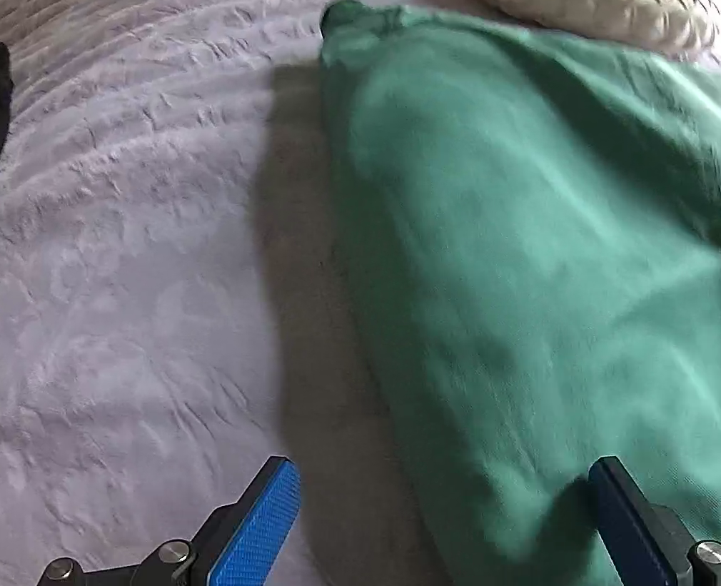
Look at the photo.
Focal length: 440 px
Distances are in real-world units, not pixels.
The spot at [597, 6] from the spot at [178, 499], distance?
513 mm
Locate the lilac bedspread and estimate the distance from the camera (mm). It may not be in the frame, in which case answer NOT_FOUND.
[103, 257], 245 mm
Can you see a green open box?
no
